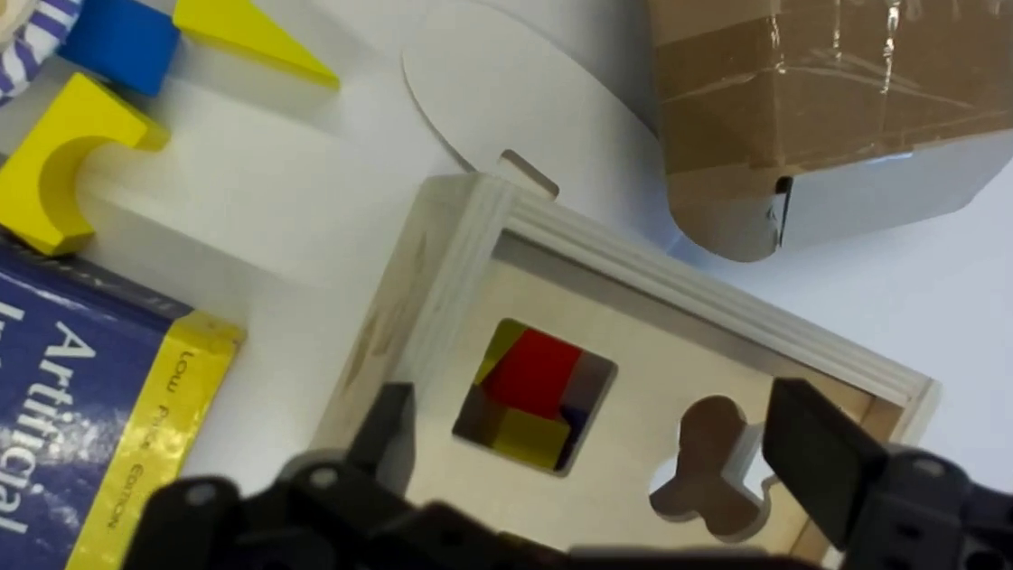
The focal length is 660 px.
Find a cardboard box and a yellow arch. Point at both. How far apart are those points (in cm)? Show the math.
Cardboard box: pixel (835, 81), depth: about 25.0 cm
Yellow arch: pixel (63, 162), depth: about 24.5 cm
Difference in the image plane: about 28.9 cm
Depth difference = 25.0 - 24.5 = 0.5 cm
Straight-line distance = sqrt(difference in the image plane^2 + depth difference^2) = sqrt(28.9^2 + 0.5^2) = 28.9 cm
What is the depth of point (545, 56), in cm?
27.6
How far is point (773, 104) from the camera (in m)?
0.243
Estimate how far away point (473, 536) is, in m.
0.092
